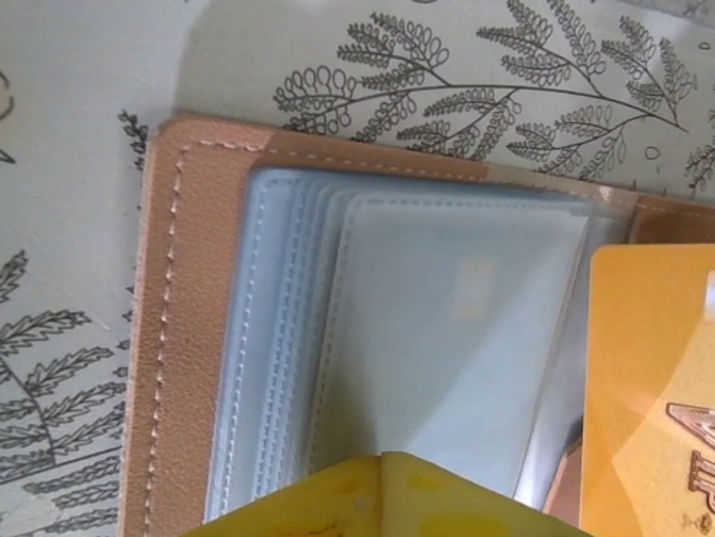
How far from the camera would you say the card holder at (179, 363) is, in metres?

0.083

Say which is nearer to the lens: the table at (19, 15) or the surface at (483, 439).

table at (19, 15)

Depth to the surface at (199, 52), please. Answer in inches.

2.9

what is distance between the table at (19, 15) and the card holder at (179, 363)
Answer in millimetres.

48

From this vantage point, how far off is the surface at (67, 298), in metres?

0.074

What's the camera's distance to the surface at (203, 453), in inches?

3.5

